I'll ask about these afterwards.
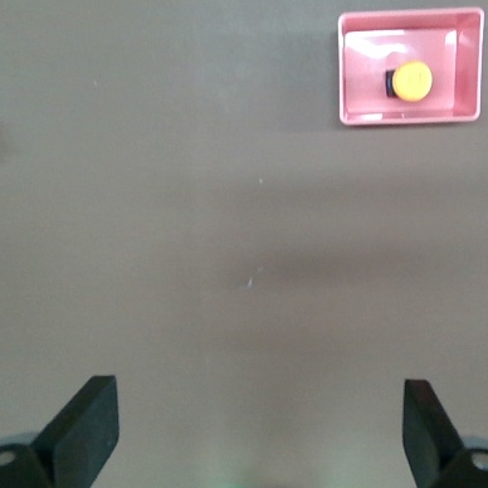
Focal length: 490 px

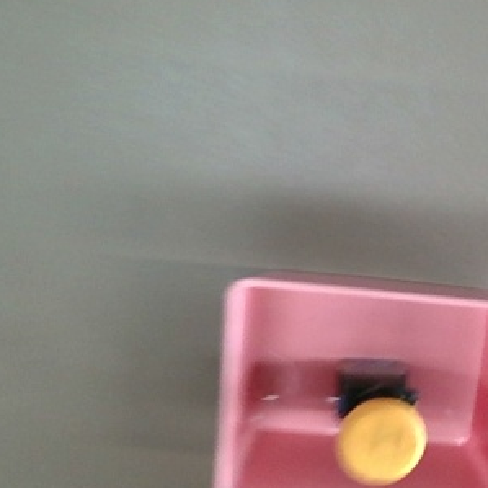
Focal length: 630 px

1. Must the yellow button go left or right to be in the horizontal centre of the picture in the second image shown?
left
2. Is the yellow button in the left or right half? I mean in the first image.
right
